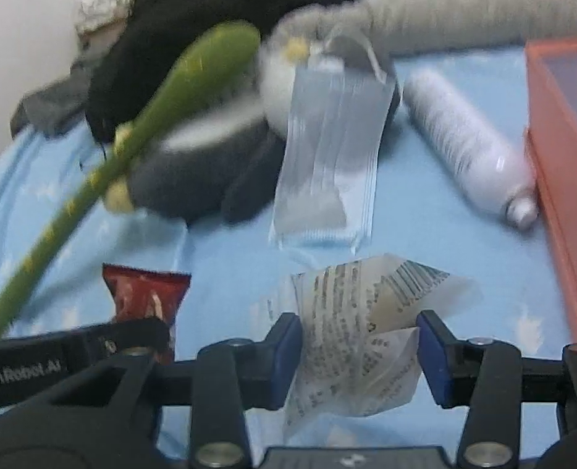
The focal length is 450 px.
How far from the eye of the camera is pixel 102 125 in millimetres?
687

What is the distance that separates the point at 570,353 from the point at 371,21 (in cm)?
59.9

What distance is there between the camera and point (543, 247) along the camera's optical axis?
307 mm

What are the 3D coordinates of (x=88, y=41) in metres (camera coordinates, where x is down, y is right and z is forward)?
(-0.812, -0.899, 1.741)

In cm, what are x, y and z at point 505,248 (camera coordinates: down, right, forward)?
(1.2, 16.3, 31.9)

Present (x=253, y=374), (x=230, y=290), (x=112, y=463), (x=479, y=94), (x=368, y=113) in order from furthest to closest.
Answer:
(x=479, y=94) > (x=368, y=113) > (x=230, y=290) > (x=253, y=374) > (x=112, y=463)

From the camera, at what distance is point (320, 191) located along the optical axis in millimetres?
431

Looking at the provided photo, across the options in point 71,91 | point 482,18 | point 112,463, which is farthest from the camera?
point 71,91

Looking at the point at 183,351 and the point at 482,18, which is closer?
the point at 183,351

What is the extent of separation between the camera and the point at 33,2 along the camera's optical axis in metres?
1.437

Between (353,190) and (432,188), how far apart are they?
7.4 cm

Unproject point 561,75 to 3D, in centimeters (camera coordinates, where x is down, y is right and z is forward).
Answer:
(-13.4, 22.6, 31.9)

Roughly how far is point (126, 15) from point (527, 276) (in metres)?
1.890

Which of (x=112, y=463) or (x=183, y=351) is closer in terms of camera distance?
(x=112, y=463)

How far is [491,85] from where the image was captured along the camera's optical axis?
19.40 inches

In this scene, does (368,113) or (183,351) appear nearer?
(183,351)

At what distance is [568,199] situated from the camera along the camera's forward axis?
0.249 m

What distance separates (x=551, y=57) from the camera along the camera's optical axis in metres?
0.311

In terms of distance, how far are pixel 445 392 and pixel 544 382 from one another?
22 millimetres

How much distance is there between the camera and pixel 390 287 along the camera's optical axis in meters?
0.142

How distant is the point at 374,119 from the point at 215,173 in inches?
6.15

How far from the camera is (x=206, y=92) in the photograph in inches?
16.45

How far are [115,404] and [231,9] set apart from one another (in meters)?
0.638
